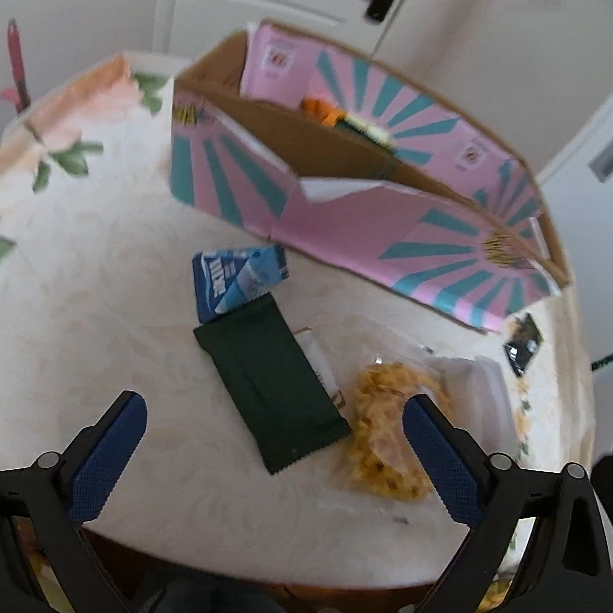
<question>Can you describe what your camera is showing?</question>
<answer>A gripper is held over a table with a floral cloth, where a pink and teal cardboard box sits behind several small packets and a clear bag of yellow pieces.</answer>
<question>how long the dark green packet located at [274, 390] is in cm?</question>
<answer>Best guess, 9.5 centimetres.</answer>
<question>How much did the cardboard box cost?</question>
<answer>I can't tell from the photo.</answer>
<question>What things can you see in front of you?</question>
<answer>Cardboard box, several packets, bag of yellow pieces, tablecloth</answer>
